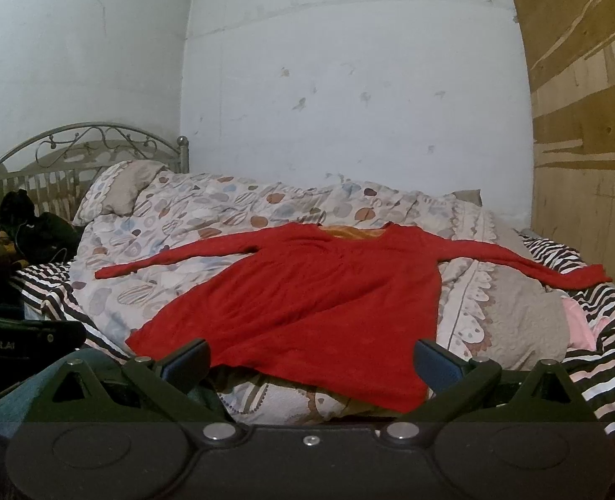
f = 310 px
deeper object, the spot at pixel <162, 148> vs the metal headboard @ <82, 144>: the spot at pixel <162, 148>
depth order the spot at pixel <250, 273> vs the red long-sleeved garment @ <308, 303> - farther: the spot at pixel <250, 273>
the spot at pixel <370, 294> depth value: 39 cm
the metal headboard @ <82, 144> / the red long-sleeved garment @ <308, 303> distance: 167 cm
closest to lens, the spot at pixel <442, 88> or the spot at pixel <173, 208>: the spot at pixel <173, 208>
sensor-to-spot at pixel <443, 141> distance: 151 cm
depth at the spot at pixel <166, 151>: 194 cm
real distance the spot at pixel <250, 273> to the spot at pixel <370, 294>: 21 cm
